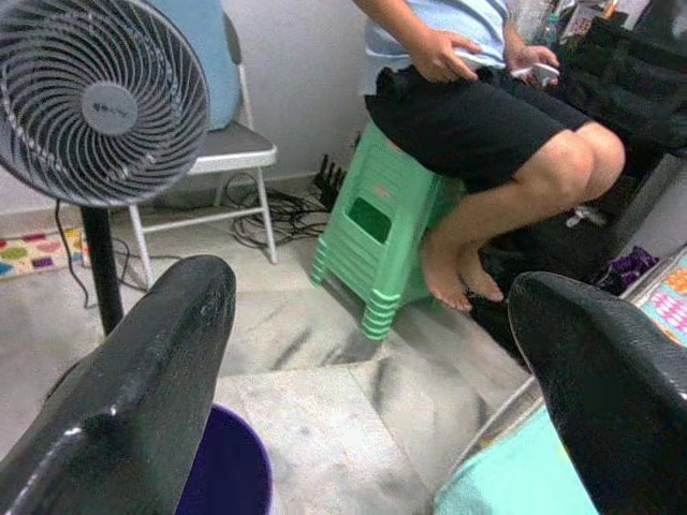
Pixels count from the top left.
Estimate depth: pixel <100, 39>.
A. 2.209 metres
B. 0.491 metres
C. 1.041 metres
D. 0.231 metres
B
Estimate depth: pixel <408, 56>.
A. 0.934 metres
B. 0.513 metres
A
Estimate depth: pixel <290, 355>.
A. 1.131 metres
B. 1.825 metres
A
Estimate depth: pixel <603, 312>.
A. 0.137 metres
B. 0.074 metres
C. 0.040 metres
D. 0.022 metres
B
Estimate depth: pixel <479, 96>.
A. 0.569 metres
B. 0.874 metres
B
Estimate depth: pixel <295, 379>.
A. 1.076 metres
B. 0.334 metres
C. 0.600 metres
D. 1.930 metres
A
